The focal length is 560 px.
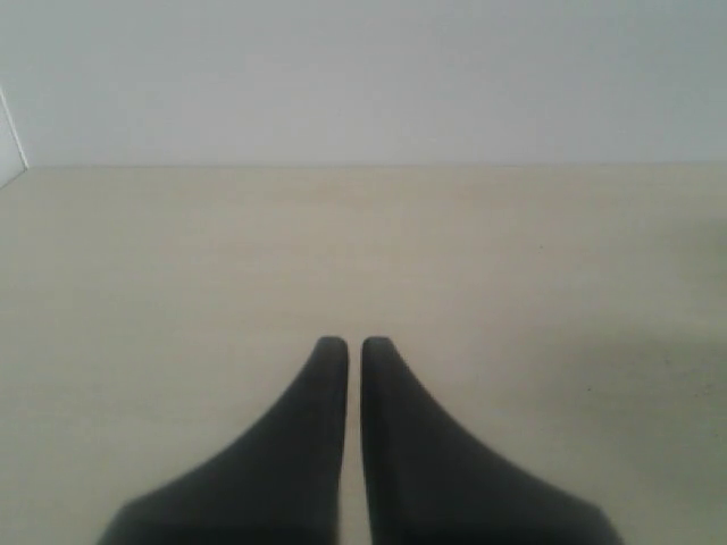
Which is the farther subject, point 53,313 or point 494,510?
point 53,313

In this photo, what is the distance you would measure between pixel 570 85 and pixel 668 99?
0.109 m

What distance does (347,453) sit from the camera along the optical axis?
10.6cm

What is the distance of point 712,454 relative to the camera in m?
0.320

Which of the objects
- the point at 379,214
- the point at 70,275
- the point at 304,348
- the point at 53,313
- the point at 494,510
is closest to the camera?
the point at 494,510

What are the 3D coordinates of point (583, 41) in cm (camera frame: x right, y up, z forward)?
(23.3, 21.6, 59.2)

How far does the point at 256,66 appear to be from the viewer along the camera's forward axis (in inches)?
24.46

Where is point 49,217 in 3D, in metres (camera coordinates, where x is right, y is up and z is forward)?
(-0.324, 0.031, 0.587)

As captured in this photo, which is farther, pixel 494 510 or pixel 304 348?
pixel 304 348

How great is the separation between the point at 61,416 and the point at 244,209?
11.25 inches

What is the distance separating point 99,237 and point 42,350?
0.164m

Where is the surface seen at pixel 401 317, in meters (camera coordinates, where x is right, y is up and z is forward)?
(0.031, -0.054, 0.431)

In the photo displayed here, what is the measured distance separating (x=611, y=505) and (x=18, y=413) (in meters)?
0.356

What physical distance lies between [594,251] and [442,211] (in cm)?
15.0

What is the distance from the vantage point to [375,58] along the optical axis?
61.0cm

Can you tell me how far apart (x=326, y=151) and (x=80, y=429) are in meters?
0.418

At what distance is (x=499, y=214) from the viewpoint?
22.38 inches

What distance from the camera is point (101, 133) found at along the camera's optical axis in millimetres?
673

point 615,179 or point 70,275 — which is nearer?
point 70,275

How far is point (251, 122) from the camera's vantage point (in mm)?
656

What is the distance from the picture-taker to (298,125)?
2.153 feet

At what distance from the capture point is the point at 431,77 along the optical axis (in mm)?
619

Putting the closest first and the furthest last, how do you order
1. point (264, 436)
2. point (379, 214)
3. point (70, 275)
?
1. point (264, 436)
2. point (70, 275)
3. point (379, 214)
